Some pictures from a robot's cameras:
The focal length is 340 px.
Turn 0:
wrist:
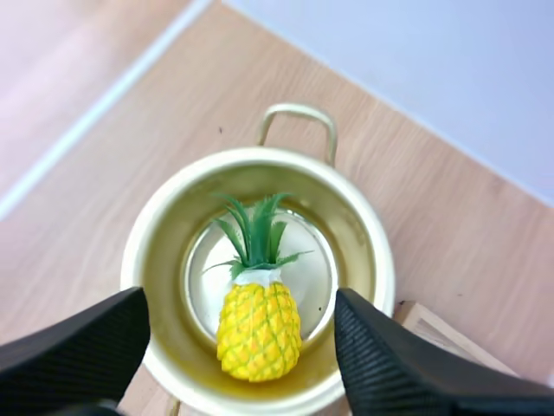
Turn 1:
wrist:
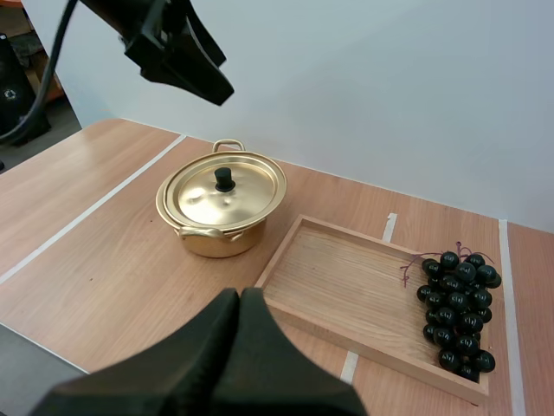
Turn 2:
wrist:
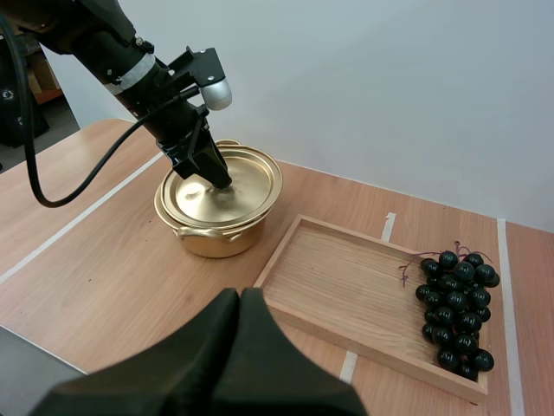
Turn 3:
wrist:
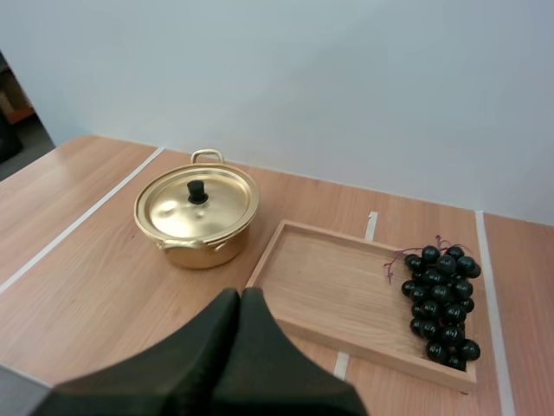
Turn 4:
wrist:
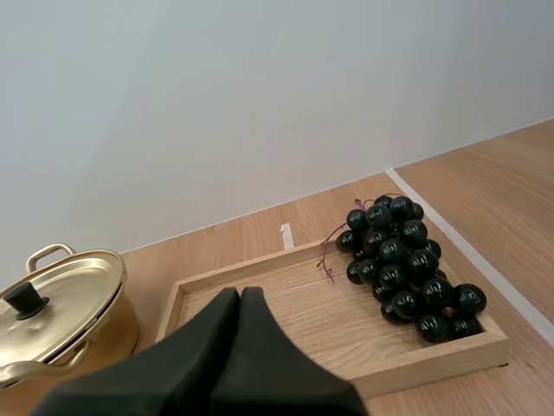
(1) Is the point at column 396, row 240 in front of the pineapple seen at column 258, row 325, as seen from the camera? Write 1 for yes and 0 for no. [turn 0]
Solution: 0
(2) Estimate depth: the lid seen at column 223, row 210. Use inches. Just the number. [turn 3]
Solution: 17.7
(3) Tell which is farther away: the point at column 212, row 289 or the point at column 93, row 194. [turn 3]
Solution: point at column 93, row 194
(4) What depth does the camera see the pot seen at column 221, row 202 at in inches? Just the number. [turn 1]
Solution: 17.4
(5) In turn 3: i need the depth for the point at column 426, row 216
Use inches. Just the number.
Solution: 21.4
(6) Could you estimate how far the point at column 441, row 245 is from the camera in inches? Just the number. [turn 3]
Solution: 19.5
